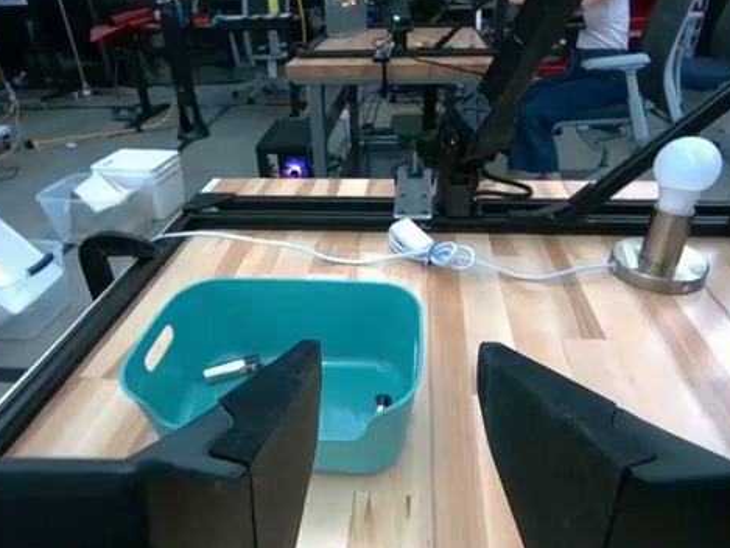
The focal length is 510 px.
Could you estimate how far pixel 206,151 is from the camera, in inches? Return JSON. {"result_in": 130.4}
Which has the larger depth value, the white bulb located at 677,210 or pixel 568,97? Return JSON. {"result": "pixel 568,97"}
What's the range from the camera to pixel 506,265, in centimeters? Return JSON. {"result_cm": 58.5}
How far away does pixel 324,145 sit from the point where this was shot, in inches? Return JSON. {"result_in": 76.8}
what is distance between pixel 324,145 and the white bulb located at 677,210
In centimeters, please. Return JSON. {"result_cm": 157.2}
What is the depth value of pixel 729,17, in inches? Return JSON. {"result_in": 110.3}
